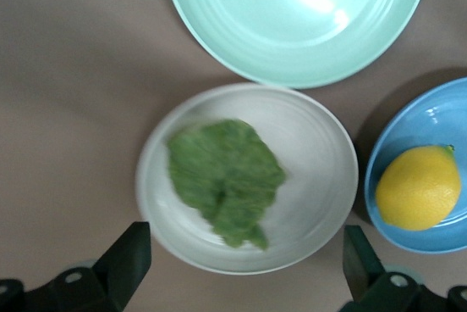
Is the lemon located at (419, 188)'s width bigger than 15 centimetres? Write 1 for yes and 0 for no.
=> 0
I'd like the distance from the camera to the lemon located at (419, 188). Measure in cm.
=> The camera's distance to the lemon located at (419, 188) comes out to 29.1 centimetres.
